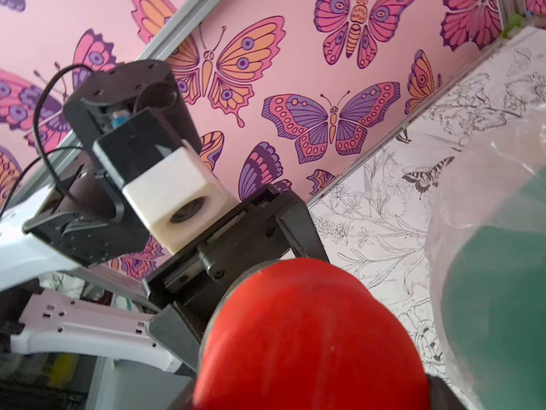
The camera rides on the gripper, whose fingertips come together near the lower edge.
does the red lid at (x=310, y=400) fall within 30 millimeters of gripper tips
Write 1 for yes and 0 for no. 1
